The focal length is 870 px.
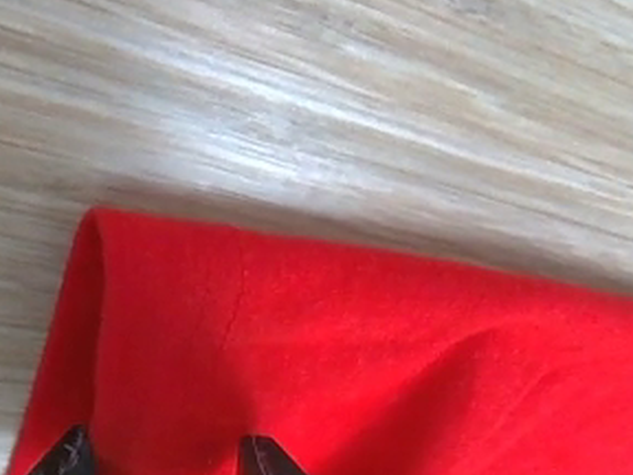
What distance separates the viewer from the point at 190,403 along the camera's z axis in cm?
15.2

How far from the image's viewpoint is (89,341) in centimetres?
14.0

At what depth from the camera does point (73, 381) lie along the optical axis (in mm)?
142

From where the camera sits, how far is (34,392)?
5.55 inches

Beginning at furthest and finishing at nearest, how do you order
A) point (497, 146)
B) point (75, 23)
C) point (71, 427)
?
1. point (497, 146)
2. point (71, 427)
3. point (75, 23)

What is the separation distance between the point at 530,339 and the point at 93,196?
0.094 meters

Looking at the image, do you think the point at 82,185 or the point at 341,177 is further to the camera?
the point at 341,177

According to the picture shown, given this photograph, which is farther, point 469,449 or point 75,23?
point 469,449

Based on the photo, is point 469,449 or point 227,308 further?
point 469,449

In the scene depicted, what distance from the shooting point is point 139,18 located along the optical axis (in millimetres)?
127

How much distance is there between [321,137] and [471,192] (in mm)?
34

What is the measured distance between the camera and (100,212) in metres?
0.134

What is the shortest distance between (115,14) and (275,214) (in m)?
0.043

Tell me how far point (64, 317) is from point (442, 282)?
7.0 cm

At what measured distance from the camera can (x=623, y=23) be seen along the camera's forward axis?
167 mm

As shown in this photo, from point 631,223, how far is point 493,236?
3.4 cm

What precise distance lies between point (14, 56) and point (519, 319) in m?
0.107

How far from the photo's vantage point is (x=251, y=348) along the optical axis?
152mm

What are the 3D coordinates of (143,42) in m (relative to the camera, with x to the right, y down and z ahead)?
(-0.026, -0.029, 0.129)

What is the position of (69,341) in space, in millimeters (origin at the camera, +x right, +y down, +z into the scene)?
(-41, 17, 139)

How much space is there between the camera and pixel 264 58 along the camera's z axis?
0.138 metres

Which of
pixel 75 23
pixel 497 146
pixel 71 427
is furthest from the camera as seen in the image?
pixel 497 146

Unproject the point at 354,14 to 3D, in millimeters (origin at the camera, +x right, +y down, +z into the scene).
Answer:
(5, -35, 142)
